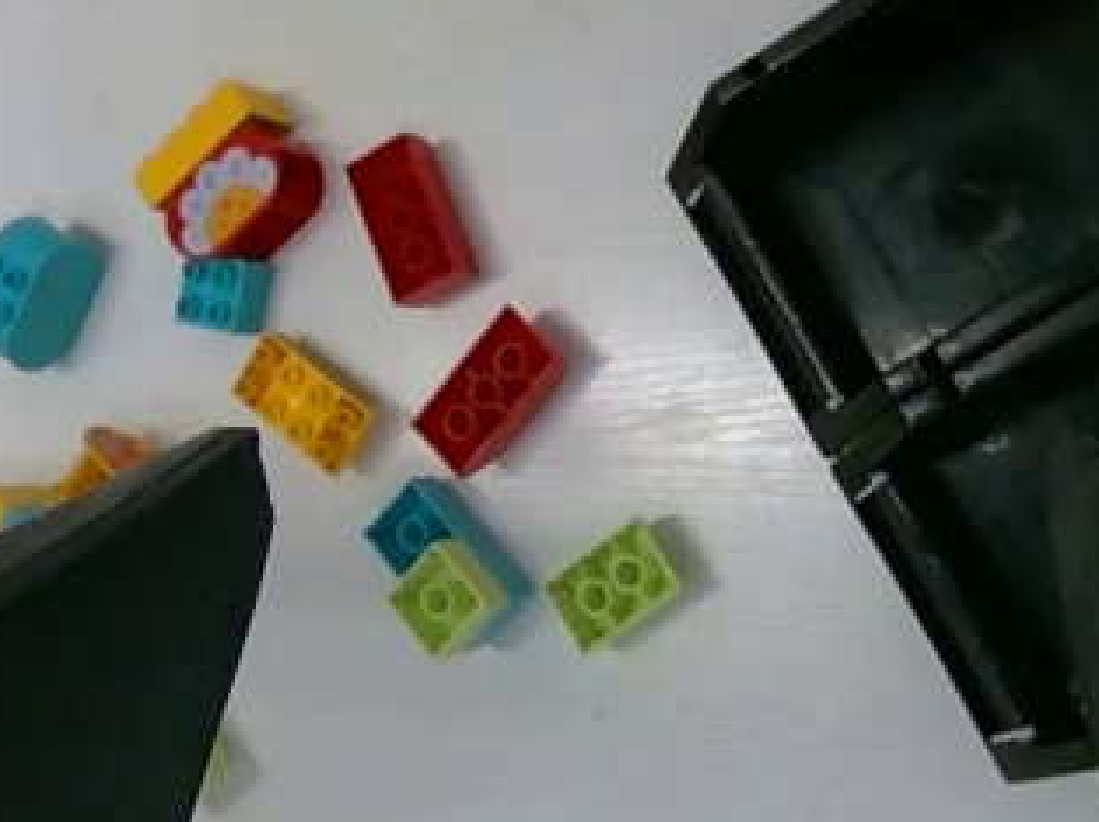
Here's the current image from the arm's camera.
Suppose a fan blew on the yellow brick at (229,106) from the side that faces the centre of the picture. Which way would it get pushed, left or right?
Left
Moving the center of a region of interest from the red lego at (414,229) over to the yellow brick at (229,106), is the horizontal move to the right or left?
Left
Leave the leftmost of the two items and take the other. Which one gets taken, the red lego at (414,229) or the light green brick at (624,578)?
The light green brick
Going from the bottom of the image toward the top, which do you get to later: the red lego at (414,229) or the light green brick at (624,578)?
The red lego
